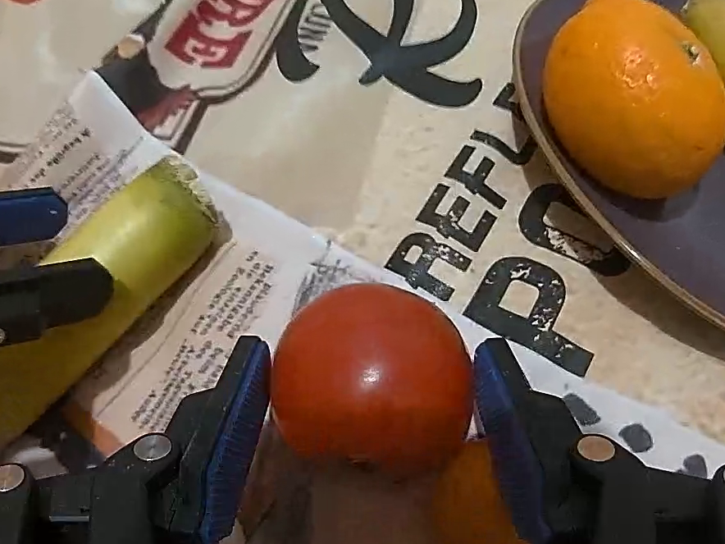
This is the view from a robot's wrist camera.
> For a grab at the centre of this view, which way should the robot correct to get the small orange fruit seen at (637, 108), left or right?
right
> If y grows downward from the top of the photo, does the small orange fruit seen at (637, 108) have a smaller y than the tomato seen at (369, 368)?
yes
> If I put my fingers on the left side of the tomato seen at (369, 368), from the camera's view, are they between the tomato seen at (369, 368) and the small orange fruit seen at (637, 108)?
no
